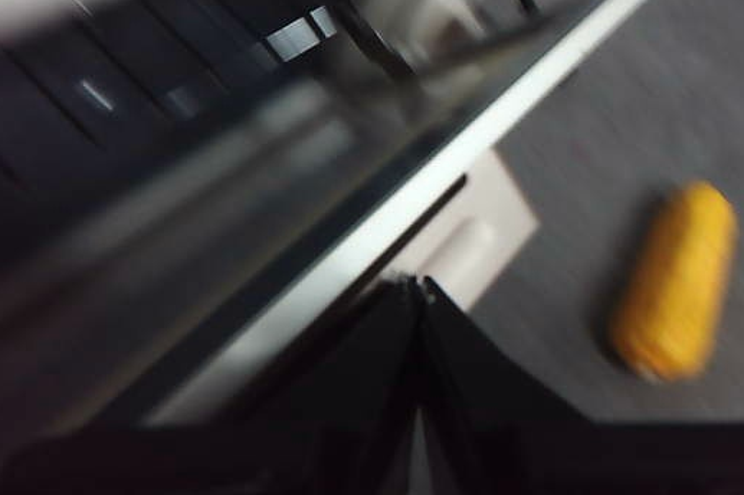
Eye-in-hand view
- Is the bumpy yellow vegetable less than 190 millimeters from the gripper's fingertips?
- no
